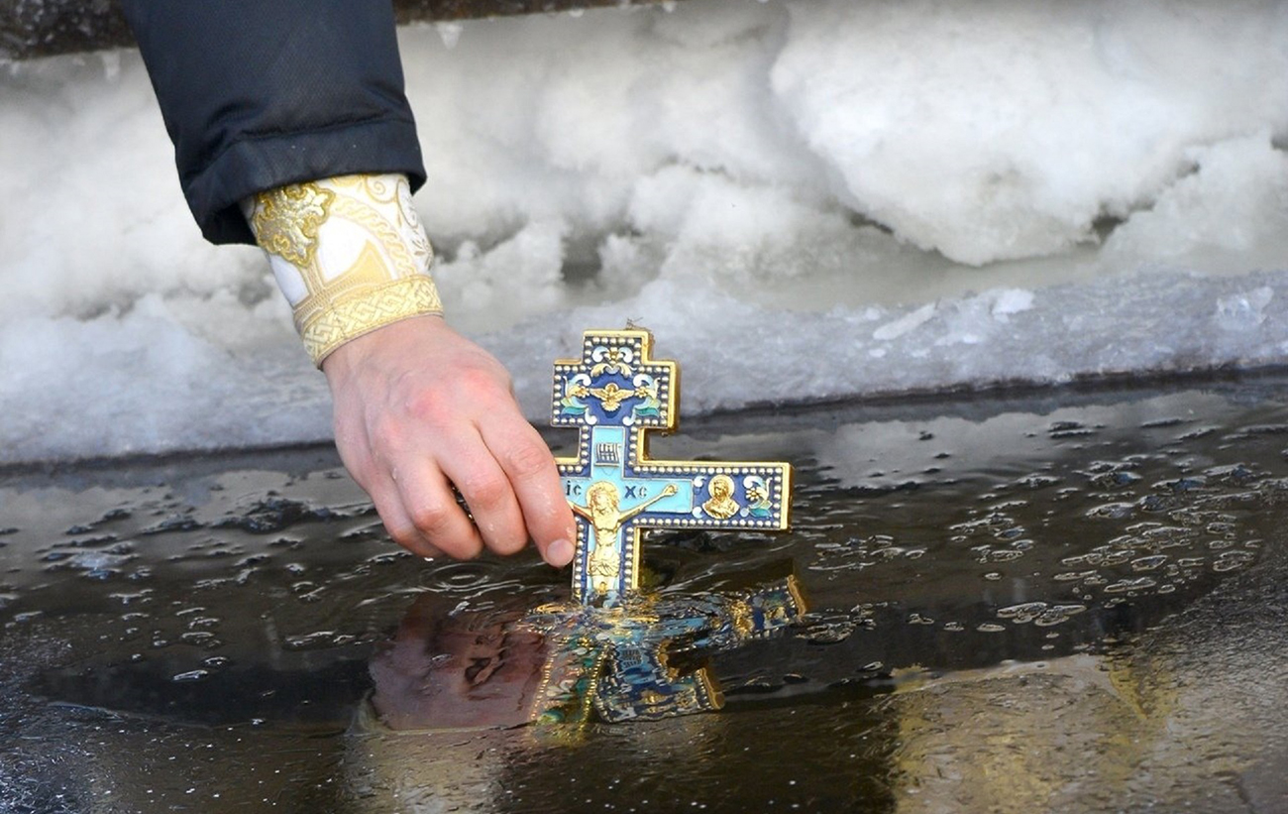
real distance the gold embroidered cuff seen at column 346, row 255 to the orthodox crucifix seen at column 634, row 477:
0.2 m
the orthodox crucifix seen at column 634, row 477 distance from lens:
1.2 m
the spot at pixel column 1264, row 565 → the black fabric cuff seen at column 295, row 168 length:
0.5 m
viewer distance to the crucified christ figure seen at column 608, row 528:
1.2 m
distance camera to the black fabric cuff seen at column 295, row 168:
1.2 m
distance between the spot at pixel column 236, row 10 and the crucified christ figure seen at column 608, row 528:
0.3 m
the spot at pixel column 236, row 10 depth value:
1.2 m
